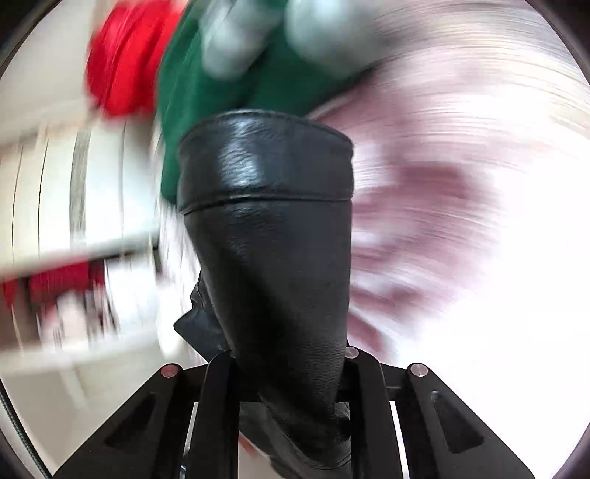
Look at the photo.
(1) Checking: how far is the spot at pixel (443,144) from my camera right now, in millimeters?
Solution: 103mm.
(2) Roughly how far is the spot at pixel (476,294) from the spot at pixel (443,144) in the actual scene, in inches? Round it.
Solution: 4in.
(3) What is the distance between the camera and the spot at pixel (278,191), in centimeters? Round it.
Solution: 5cm.
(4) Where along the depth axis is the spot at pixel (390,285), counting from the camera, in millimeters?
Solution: 155mm.
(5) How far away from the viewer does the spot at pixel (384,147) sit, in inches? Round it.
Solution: 5in.
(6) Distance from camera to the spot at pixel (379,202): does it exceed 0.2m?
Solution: Nope.
